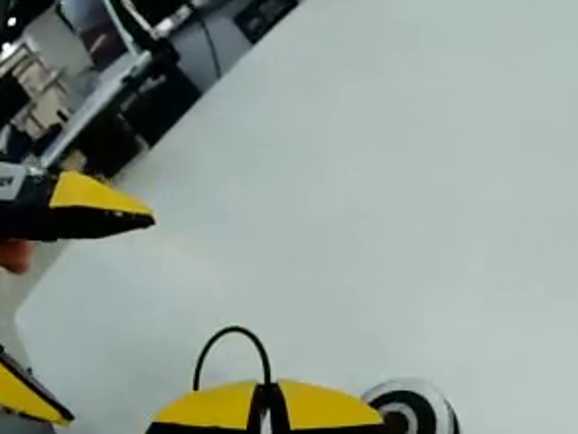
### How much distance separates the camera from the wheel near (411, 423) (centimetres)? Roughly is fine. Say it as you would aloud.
thirteen centimetres

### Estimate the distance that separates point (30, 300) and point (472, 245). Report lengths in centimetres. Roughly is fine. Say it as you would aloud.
fifty-four centimetres

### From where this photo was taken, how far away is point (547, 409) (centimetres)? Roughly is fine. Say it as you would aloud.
twelve centimetres

